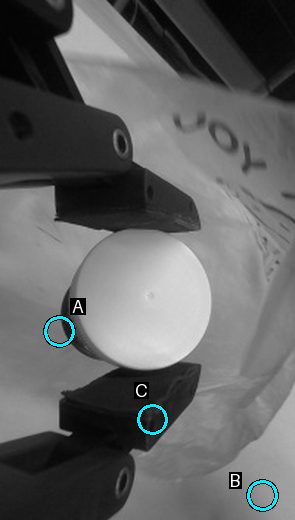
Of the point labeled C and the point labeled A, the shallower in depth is the point labeled C.
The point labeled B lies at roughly 12.4 in from the camera.
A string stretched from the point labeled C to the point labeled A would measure 7.3 in.
